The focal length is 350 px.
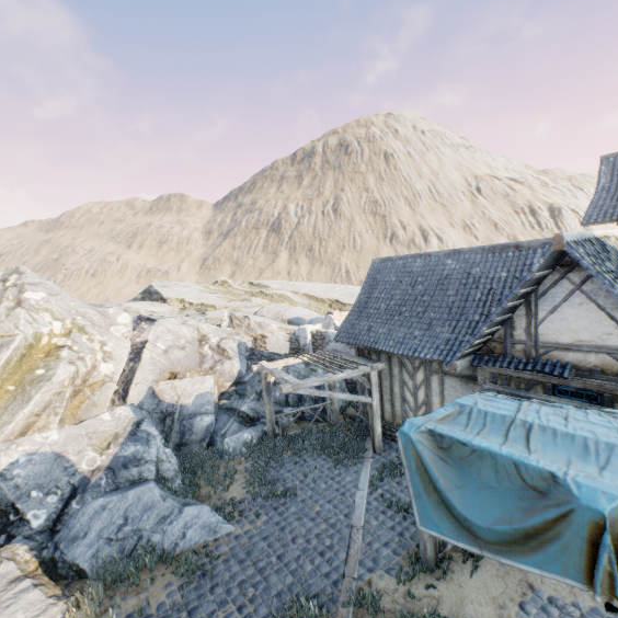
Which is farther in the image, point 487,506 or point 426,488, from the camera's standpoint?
point 426,488

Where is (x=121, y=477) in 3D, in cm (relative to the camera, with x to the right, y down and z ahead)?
(-544, 486, 986)

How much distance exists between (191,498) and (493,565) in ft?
24.4

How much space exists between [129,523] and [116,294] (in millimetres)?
72243

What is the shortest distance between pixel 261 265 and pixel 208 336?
5443 centimetres

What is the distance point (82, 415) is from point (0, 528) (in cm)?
427

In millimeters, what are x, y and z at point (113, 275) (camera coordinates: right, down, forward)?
(-44107, -7558, 77569)

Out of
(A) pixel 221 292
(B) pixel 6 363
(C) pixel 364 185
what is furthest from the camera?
(C) pixel 364 185

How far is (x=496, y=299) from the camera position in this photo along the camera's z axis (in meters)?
9.99

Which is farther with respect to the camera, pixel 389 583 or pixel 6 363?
pixel 6 363

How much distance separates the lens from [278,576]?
7189 millimetres

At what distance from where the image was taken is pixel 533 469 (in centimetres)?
513

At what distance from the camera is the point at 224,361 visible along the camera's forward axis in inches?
663

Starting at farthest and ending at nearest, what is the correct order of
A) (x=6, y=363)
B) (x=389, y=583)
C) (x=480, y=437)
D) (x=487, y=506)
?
(x=6, y=363) → (x=389, y=583) → (x=480, y=437) → (x=487, y=506)

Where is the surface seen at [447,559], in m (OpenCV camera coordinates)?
(2.89, 5.23, 7.34)

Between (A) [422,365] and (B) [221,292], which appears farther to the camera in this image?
(B) [221,292]

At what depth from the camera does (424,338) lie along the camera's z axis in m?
10.9

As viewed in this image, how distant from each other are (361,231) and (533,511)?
67.8m

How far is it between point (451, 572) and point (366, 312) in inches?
323

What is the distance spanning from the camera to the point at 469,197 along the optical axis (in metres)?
74.4

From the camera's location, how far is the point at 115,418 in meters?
11.3

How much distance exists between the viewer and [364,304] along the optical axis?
45.2 feet

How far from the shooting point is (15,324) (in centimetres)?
1200
